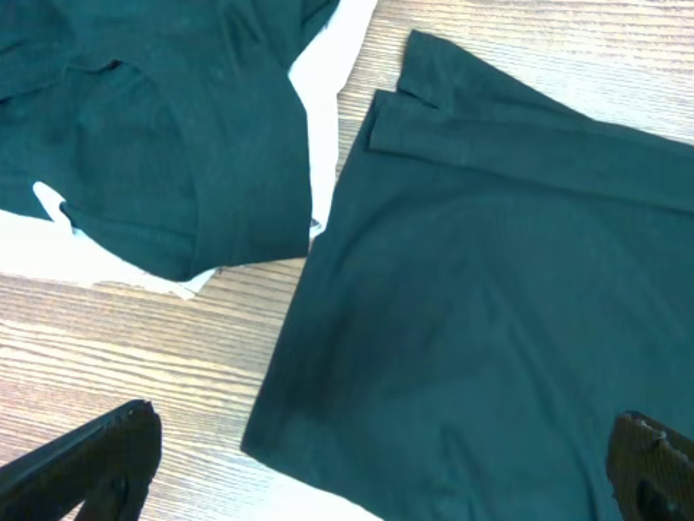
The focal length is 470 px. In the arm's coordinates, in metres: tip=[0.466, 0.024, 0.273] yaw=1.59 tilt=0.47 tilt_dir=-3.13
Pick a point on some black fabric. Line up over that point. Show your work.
Black fabric: at (574, 269)
Going straight down, the gripper lands at: (384, 310)
Error right in the image ≈ 0.150 m
Error up in the image ≈ 0.034 m
Image right, in the arm's axes = (cos(yaw), sin(yaw)) = (cos(1.59), sin(1.59)) = (-0.019, 1.000)
Image up, in the arm's axes = (-sin(yaw), cos(yaw)) = (-1.000, -0.019)
Move = error right · image right + error up · image up = 0.150 · (-0.019, 1.000) + 0.034 · (-1.000, -0.019) = (-0.037, 0.149) m
New position = tip + move = (0.466, 0.024) + (-0.037, 0.149) = (0.429, 0.173) m
Length of the move = √((-0.037)² + 0.149²) = 0.154 m
Lined up already (within 0.02 m)? 0.154 ≥ 0.02, so no
